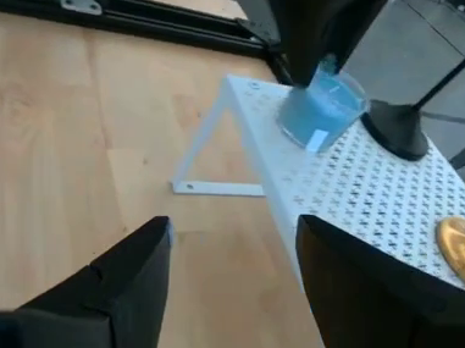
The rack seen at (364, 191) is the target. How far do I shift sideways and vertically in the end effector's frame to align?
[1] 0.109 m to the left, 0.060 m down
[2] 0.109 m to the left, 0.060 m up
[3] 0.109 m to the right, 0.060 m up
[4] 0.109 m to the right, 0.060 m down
4
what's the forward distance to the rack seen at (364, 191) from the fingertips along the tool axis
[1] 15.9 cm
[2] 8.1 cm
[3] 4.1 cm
1
